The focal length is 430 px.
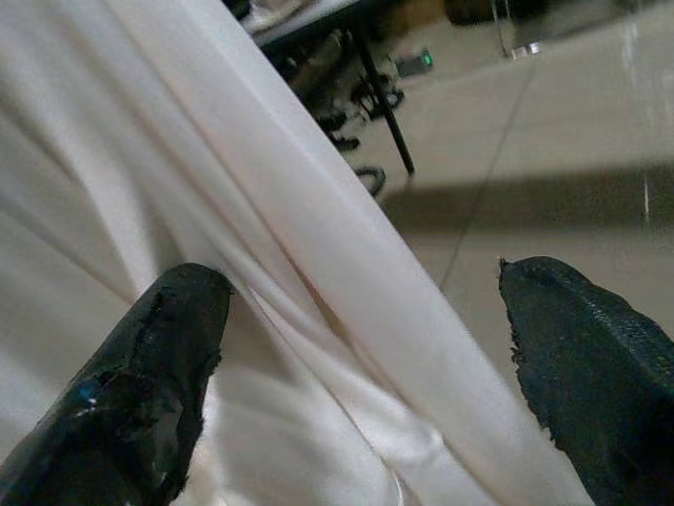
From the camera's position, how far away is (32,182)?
91 mm

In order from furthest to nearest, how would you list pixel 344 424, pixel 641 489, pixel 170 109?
pixel 344 424 > pixel 170 109 > pixel 641 489

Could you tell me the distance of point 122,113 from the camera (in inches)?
3.36

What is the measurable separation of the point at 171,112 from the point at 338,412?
0.089 meters

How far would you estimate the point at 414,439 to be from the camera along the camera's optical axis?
0.408 feet

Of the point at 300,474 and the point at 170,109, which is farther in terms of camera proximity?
the point at 300,474

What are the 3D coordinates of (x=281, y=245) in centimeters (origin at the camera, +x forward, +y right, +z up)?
(10.0, -1.3, 0.1)

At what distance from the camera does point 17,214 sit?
94mm

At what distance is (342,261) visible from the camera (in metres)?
0.100

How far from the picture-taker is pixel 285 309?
0.105 metres

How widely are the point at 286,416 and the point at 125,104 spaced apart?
3.46 inches

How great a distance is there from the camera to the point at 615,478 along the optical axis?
0.065 meters

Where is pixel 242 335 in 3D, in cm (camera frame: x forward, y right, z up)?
(10.9, -2.4, -2.2)

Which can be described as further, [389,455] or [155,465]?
[389,455]

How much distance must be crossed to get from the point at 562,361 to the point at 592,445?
0.014 metres

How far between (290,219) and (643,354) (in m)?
0.069

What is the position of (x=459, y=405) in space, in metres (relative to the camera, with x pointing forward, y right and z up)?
(0.122, 0.035, -0.045)

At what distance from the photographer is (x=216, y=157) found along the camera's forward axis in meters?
0.092

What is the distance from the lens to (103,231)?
94 millimetres

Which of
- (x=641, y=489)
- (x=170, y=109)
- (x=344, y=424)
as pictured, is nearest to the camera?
(x=641, y=489)

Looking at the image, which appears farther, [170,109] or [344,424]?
[344,424]

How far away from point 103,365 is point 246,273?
0.041 metres

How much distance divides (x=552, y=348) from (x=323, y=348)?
56mm
